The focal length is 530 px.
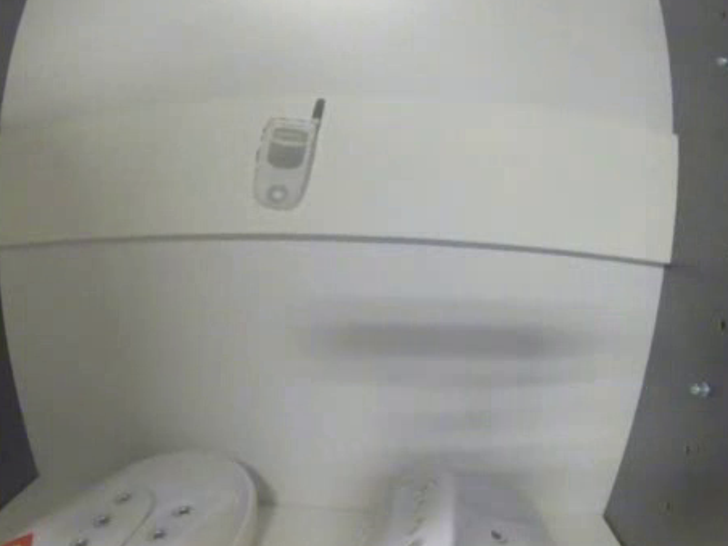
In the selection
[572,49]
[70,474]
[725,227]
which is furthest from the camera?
[70,474]

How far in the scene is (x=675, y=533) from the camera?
0.522 feet

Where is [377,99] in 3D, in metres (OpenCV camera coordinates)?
(0.005, -0.090, 0.224)

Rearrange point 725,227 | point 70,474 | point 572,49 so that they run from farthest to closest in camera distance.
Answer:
point 70,474
point 572,49
point 725,227

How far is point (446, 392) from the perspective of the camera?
235mm

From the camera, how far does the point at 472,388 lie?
0.23 meters

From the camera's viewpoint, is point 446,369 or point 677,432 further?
point 446,369

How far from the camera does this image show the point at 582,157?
0.22 meters

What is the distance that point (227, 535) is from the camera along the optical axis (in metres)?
0.18

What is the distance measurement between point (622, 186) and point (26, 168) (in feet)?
0.96

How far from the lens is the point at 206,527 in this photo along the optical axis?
0.579 feet

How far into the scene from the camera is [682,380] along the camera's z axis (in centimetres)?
18.5

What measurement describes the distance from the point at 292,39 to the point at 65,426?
262 mm

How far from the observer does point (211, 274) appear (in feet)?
0.78

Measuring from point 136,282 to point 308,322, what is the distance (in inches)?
3.46

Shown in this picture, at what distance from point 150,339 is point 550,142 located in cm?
21.3

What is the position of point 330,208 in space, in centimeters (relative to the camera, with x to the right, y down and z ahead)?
(-1.4, -3.3, 23.0)

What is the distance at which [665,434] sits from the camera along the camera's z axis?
0.19 meters

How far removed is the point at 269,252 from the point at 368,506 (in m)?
0.15

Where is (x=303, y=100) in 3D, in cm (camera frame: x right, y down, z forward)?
(-2.7, -9.0, 22.6)

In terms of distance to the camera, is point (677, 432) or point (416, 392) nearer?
point (677, 432)

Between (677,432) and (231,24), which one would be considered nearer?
(677,432)

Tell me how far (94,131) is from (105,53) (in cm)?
5.1
